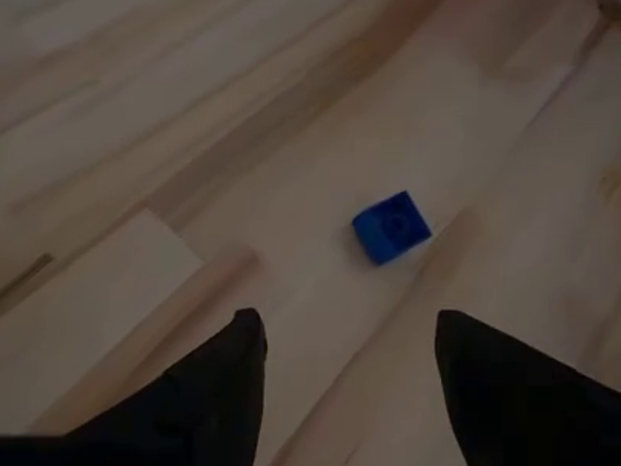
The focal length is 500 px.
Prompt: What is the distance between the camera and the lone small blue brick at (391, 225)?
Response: Close to 11.3in.

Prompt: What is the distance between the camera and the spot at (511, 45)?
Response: Close to 16.6in.

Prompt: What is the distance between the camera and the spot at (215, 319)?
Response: Close to 9.9in.

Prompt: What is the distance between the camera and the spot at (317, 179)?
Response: Close to 12.0in.

